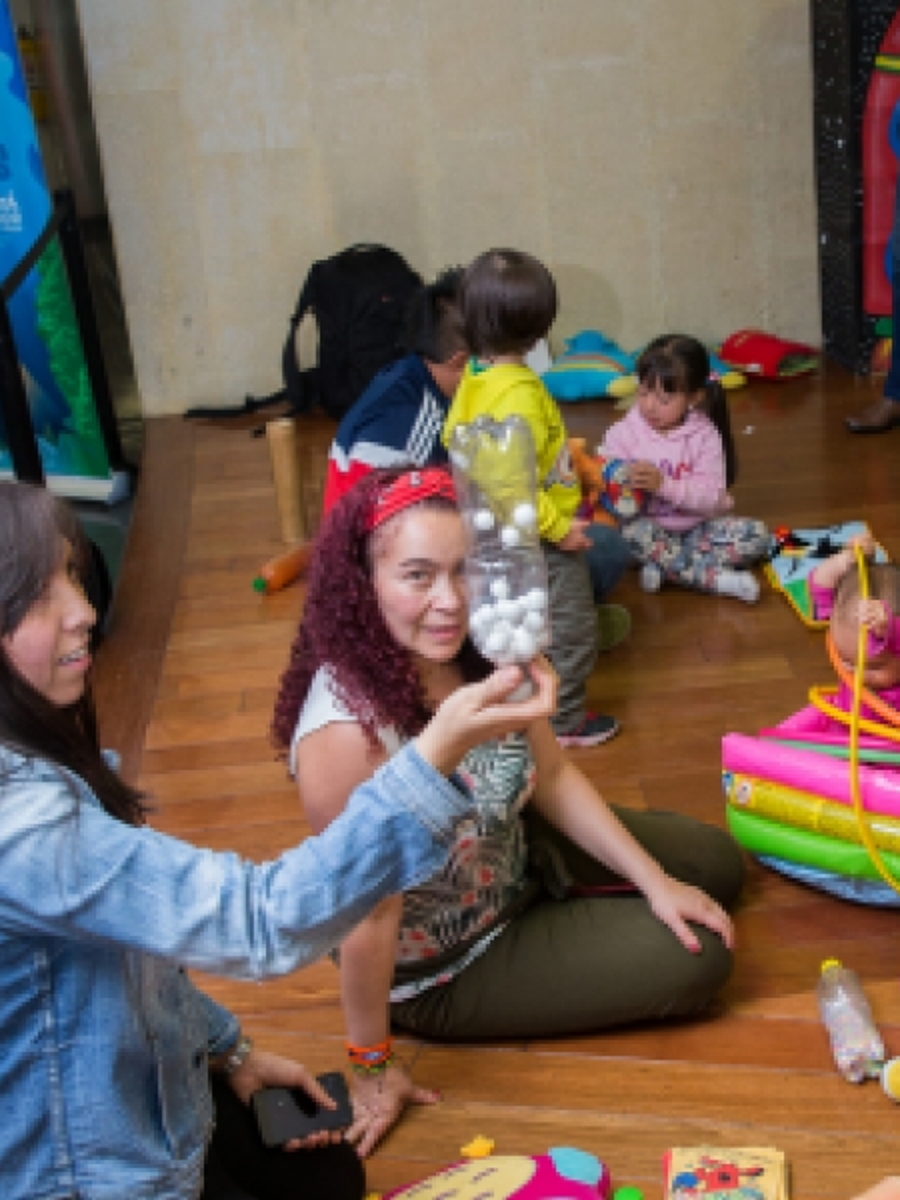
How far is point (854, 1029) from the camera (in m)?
2.561
